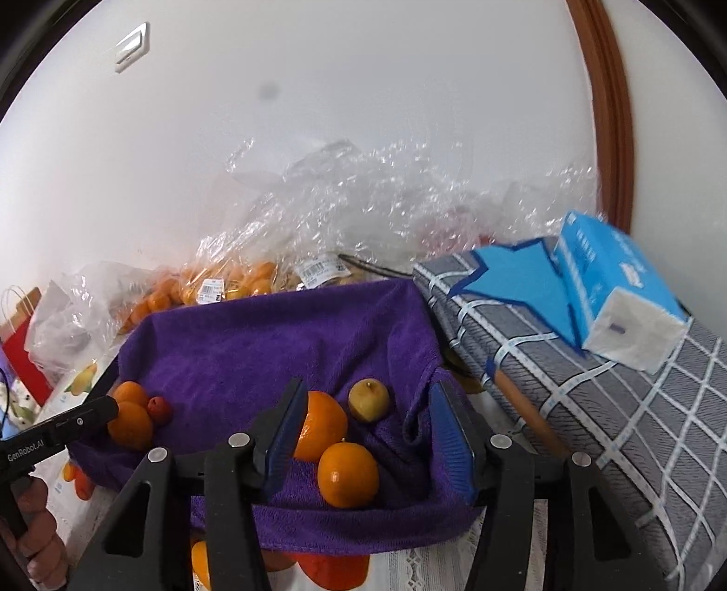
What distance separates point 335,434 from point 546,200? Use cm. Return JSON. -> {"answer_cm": 41.3}
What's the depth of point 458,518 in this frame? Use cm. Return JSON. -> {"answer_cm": 9.3}
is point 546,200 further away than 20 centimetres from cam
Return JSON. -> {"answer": true}
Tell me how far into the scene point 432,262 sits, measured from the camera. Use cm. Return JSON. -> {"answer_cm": 24.4}
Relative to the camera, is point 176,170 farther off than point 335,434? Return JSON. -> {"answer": true}
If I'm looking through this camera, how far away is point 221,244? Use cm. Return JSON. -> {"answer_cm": 39.0}
